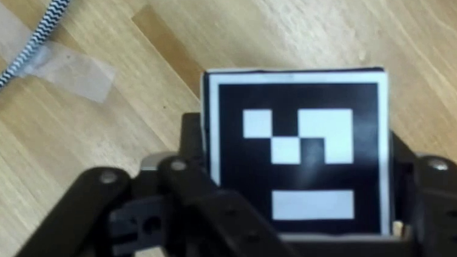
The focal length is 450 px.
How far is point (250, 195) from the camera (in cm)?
13.4
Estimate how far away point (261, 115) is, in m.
0.135
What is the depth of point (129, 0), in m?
0.200
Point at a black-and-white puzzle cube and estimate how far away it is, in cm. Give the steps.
Pixel: (295, 123)
Edge pixels: (207, 152), (388, 151)
Size in the image = √((388 − 207)² + (152 − 151)²) = 181 px
Actual size ≈ 5.4 cm
Depth = focal length × actual size ÷ size in the image = 450 × 5.4 ÷ 181 = 13.4 cm
